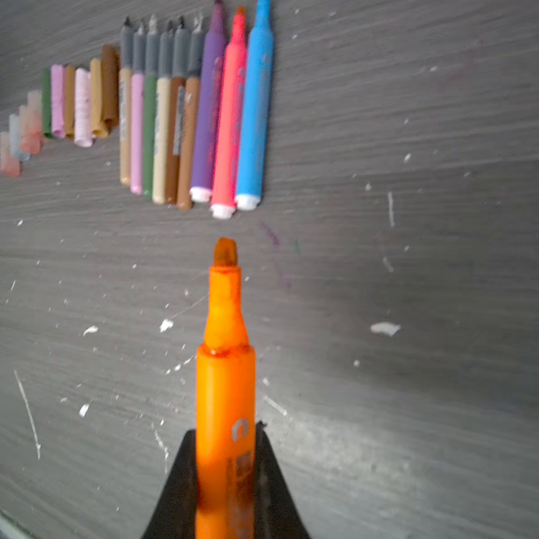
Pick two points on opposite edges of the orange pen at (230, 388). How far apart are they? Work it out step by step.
True size: about 1.4 cm
Opposite edges: (196, 388), (255, 388)
Apparent size = 255 - 196 = 59 px
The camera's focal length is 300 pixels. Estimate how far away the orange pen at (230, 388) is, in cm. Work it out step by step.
Depth = focal length * true size / apparent size = 300 * 1.4 / 59 = 7.1 cm
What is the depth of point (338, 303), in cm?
16.4
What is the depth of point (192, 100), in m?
0.20
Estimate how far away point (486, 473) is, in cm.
13.3
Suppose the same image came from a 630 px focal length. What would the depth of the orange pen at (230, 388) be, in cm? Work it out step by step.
Depth = focal length * true size / apparent size = 630 * 1.4 / 59 = 14.9 cm
